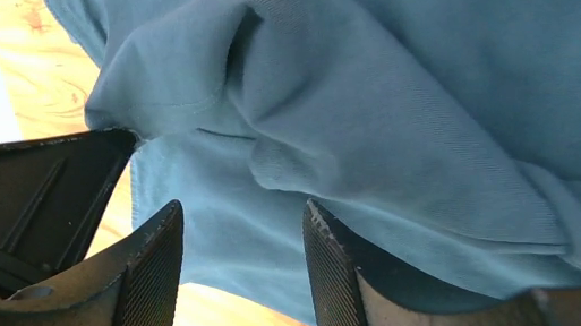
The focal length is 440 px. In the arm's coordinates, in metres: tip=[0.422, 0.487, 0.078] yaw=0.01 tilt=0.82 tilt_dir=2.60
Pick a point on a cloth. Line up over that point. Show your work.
Cloth: pixel (390, 54)
Where the gripper would land: (293, 184)
Gap right in the image ≈ 0.029 m
Gap up in the image ≈ 0.054 m
Image right, in the arm's axes = (cos(yaw), sin(yaw)) = (cos(0.01), sin(0.01)) = (1.000, 0.010)
Image up, in the arm's axes = (-sin(yaw), cos(yaw)) = (-0.010, 1.000)
Move = gap right * image right + gap up * image up = 0.029 * (1.000, 0.010) + 0.054 * (-0.010, 1.000) = (0.028, 0.054) m
Goal = tip + move = (0.422, 0.487) + (0.028, 0.054) = (0.450, 0.541) m
Length of the move = sqrt(0.028^2 + 0.054^2) = 0.061 m
Lined up before moving (within 0.02 m)? 0.061 >= 0.02, so no
